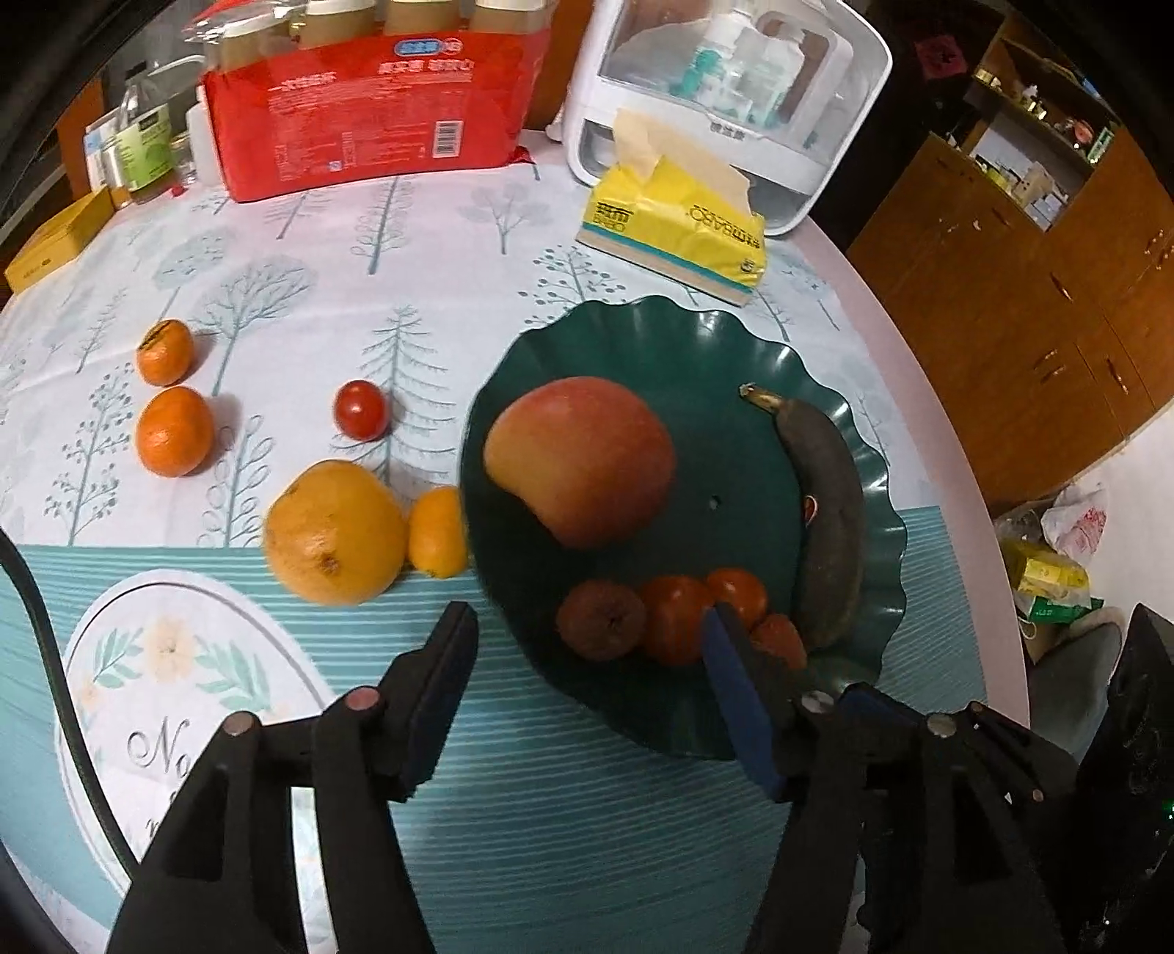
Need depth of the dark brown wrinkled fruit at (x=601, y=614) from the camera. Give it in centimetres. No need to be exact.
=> 15 centimetres
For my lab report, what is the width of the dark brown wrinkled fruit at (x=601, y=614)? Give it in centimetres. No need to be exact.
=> 3 centimetres
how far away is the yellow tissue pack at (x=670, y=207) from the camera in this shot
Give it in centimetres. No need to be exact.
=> 26 centimetres
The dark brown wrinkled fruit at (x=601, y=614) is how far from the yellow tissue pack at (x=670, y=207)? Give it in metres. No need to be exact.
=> 0.27 metres
